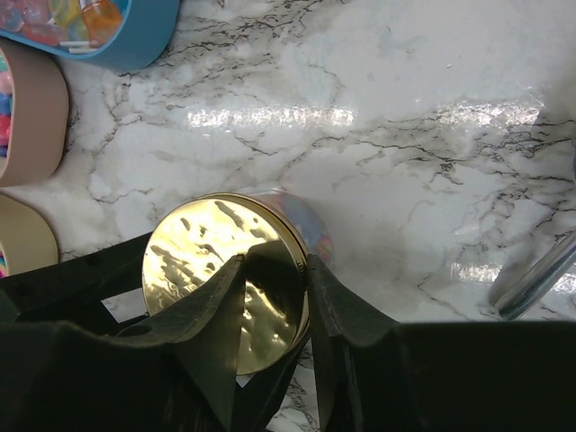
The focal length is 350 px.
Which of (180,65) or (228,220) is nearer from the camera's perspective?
(228,220)

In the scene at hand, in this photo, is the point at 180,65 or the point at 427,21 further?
the point at 180,65

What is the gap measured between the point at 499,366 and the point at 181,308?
0.08 m

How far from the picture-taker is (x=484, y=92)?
0.562 ft

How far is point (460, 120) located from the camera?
6.95 inches

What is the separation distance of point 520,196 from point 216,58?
0.605 ft

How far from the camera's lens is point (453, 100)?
0.18 metres

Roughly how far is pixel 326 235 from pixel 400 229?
41 millimetres

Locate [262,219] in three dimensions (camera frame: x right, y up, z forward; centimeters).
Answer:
(-1.2, -0.1, 14.6)

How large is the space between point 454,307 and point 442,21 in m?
0.15

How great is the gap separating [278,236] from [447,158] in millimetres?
101

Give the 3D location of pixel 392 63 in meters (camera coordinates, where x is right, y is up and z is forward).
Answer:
(0.053, 0.080, 0.182)

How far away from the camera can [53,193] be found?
0.890ft

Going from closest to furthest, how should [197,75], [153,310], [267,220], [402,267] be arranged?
[267,220] → [153,310] → [402,267] → [197,75]

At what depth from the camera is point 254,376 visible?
0.580ft

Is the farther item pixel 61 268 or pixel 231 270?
pixel 61 268

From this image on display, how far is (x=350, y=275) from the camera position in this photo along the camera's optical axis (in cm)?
20.7

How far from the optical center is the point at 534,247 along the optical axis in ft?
0.57

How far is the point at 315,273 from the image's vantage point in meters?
0.12

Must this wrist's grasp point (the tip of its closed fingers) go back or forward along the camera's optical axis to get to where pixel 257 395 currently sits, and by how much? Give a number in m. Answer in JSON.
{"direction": "forward", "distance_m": 0.022}

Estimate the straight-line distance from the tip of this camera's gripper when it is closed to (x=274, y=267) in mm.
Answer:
2

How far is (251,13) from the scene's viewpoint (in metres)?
0.20

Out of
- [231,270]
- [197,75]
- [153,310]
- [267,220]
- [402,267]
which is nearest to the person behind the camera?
[231,270]

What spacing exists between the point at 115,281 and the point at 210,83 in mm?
127

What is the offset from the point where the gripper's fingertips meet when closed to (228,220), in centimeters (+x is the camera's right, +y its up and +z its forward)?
(-2.1, 1.8, 0.3)

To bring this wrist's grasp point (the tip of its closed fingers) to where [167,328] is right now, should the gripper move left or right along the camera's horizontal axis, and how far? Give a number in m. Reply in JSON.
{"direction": "left", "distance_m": 0.020}

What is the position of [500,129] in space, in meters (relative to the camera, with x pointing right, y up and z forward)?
(0.103, 0.043, 0.172)
